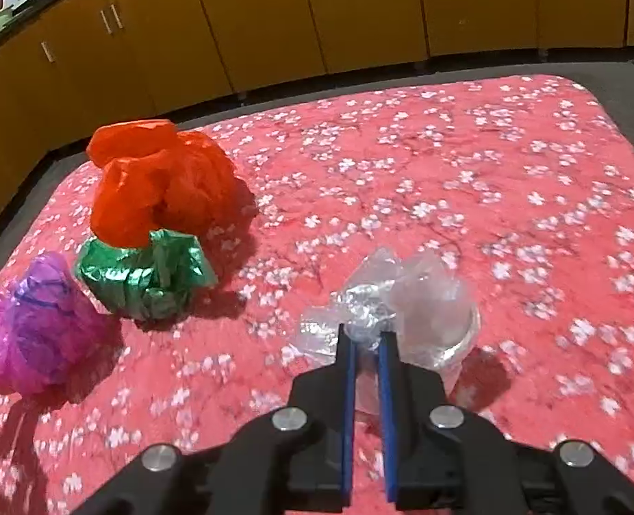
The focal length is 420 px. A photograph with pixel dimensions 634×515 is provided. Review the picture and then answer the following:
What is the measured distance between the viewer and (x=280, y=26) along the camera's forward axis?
51.91 inches

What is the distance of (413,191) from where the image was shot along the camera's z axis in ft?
0.80

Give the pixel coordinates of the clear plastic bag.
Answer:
(402,308)

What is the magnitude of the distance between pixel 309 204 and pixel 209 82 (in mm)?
1468

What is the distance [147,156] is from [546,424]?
0.22 m

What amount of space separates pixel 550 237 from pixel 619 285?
46mm

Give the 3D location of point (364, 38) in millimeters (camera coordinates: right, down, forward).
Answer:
(152, -766, 1326)

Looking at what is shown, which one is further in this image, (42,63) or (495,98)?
(42,63)

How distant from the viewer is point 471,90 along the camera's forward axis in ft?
1.02

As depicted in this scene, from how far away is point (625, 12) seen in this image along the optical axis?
1.03 m

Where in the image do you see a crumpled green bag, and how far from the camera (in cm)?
(143, 277), 21.0 cm

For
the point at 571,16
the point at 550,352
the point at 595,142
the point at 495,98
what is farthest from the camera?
the point at 571,16

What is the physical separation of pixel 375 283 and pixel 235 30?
149.6cm

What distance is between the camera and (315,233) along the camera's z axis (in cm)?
24.3

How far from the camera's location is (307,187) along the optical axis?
0.28 meters

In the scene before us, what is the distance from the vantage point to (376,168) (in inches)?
10.62

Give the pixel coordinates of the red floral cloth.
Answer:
(539, 211)

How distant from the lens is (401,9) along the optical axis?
122.4 cm

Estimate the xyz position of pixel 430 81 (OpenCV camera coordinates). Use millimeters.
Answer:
(391, -617, 1344)

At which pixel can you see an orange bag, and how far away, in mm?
(157, 191), 211 mm

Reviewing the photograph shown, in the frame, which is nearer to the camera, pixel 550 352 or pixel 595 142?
pixel 550 352
